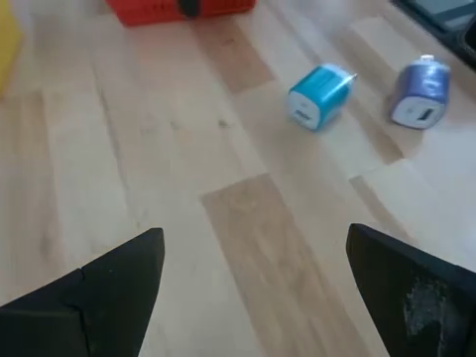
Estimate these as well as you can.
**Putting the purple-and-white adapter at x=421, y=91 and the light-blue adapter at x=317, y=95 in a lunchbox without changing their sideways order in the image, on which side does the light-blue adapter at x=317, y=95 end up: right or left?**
Left.

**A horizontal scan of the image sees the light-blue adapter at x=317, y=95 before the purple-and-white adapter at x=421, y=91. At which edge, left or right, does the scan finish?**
Right.

